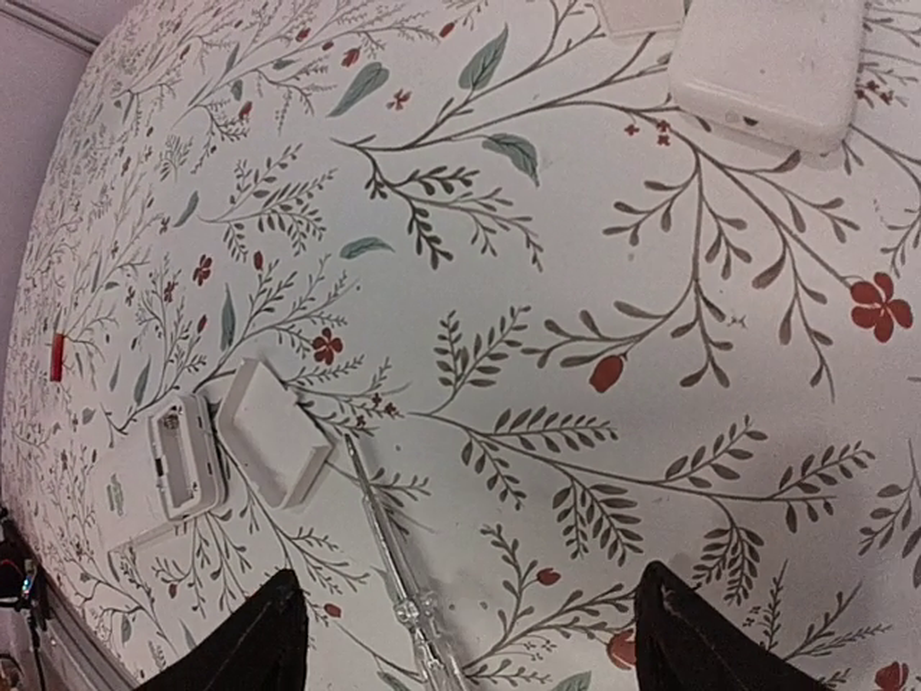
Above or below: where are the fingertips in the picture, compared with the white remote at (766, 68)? below
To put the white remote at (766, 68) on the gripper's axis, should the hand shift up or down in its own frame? up
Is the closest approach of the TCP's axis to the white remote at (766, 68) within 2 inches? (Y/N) N
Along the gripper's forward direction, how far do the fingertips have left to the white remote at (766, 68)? around 6.2 centimetres
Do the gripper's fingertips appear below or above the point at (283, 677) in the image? above
